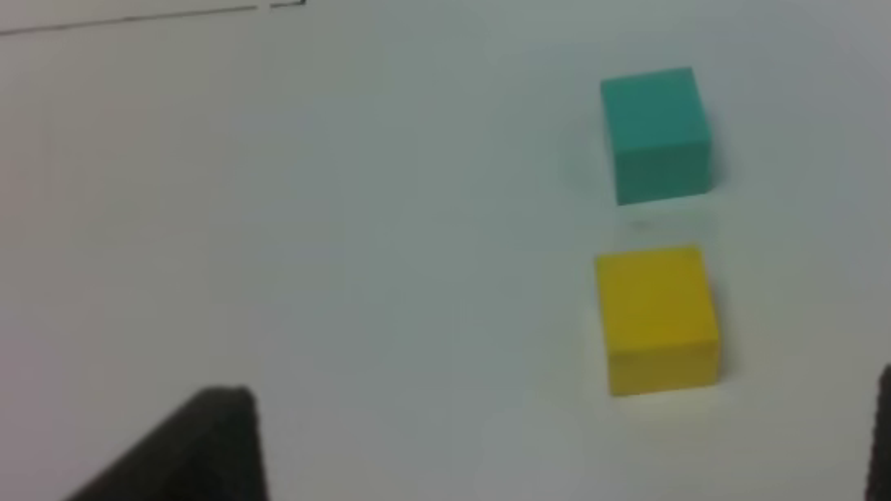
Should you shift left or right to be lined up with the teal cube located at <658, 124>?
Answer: Right.
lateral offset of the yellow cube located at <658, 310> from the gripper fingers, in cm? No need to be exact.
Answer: Right by 5 cm.
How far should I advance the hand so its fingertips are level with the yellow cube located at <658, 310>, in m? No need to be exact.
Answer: 0.19 m.
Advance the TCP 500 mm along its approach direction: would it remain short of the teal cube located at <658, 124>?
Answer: No.
